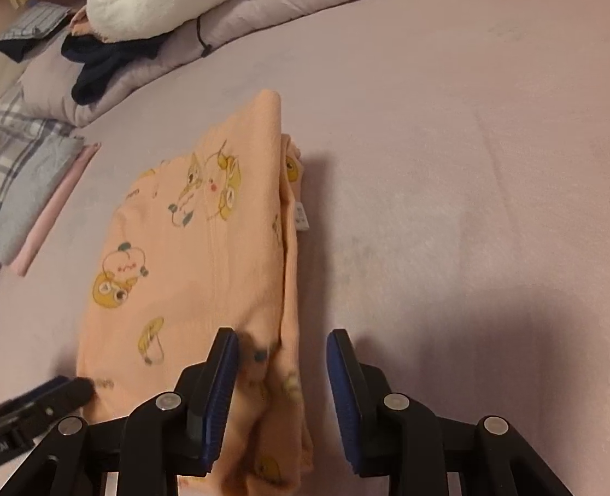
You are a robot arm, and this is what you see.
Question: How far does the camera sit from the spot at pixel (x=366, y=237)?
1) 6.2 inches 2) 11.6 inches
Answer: 1

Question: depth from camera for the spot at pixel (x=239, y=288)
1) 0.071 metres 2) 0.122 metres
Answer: 2

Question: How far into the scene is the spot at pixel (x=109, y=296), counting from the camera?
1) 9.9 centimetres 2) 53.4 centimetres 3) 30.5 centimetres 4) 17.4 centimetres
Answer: 4

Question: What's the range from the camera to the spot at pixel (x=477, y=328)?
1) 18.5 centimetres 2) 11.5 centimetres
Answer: 2

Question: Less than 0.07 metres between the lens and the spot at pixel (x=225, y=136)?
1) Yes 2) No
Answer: 2

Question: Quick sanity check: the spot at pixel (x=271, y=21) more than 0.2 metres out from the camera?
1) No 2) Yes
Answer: 2

